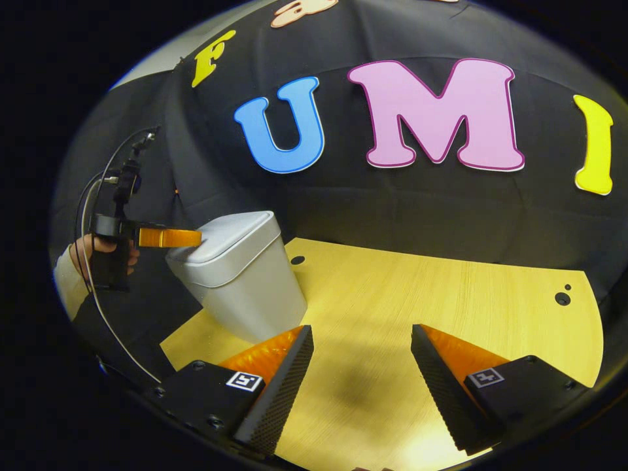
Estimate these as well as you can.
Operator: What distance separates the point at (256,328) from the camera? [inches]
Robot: 15.2 in
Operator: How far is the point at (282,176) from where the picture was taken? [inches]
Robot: 25.8 in
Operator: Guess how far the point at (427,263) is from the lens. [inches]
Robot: 22.4 in
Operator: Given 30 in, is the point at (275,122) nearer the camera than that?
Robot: Yes
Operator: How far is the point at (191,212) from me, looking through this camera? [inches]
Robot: 32.0 in
